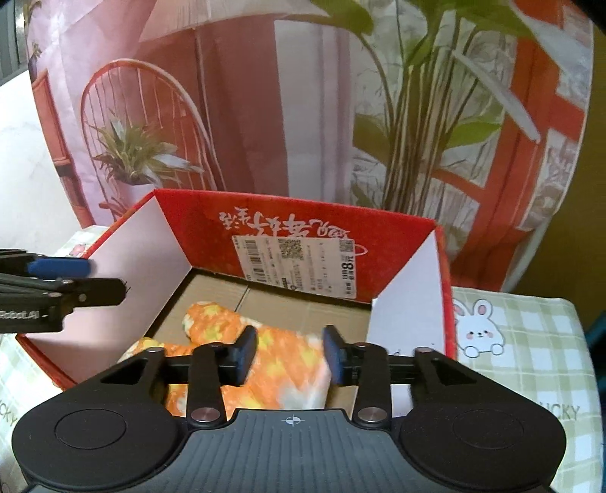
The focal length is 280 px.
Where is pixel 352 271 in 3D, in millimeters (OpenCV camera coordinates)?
(62, 6, 276)

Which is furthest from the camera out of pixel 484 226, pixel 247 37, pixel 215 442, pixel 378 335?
pixel 484 226

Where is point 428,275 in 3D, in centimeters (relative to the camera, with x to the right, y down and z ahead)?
(10.6, 0.8, 19.7)

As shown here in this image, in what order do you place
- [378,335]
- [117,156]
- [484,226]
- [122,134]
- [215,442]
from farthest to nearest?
[117,156] > [122,134] > [484,226] > [378,335] > [215,442]

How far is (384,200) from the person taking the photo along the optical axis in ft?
1.28

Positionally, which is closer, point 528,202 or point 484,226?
point 528,202

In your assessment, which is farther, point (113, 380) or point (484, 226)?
point (484, 226)

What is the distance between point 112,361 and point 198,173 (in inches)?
12.50

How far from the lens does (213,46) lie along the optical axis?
0.27 metres

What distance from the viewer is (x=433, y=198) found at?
0.35m

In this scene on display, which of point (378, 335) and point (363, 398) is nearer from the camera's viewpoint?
point (363, 398)

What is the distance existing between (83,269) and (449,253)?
0.46 meters

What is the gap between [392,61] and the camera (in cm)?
24.2

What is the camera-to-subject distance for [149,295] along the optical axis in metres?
0.29

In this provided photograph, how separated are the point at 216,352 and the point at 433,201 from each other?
1.195 feet

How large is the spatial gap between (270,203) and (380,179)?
0.622 ft

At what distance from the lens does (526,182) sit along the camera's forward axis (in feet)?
0.81

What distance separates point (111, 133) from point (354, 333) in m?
0.55

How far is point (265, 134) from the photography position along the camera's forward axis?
360mm

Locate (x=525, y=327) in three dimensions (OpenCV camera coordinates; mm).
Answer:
(303, 80, 264)

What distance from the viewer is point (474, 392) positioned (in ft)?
0.18

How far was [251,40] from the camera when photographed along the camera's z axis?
260 millimetres

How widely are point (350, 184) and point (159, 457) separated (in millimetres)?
397
